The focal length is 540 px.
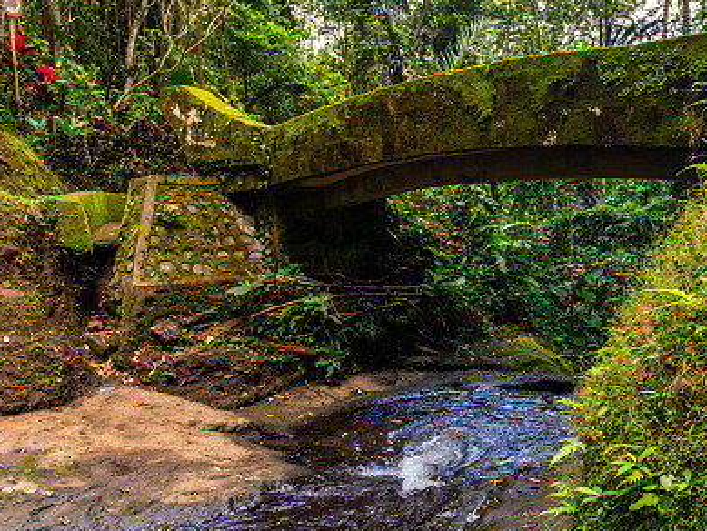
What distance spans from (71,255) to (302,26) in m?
10.3

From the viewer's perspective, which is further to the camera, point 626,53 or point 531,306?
point 531,306

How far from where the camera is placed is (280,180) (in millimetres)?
6518

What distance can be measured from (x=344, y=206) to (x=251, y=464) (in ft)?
12.5

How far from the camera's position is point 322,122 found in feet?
19.3

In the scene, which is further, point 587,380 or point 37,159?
point 37,159

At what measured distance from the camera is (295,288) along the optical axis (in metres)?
6.81

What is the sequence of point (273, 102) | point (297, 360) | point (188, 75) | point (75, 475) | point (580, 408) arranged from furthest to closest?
point (273, 102) > point (188, 75) > point (297, 360) > point (75, 475) > point (580, 408)

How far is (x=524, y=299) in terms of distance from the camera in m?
8.67

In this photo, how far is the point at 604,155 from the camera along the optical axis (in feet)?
14.3

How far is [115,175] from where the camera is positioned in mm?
9347

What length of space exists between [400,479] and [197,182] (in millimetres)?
4683

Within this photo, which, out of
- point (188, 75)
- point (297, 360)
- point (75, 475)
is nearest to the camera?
point (75, 475)

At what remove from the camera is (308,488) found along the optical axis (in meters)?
3.77

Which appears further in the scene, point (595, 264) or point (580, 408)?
point (595, 264)

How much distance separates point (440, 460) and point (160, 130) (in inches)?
280

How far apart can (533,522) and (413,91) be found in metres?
3.78

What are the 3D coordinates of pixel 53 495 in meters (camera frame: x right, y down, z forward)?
(-1.67, 1.36, 3.52)

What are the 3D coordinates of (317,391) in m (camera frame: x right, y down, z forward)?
(-0.31, 1.43, 6.18)

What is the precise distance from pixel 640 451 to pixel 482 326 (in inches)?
273

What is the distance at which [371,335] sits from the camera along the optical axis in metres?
7.07

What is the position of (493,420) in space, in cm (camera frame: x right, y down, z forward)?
(140, 151, 502)

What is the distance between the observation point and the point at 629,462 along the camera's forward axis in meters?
1.64
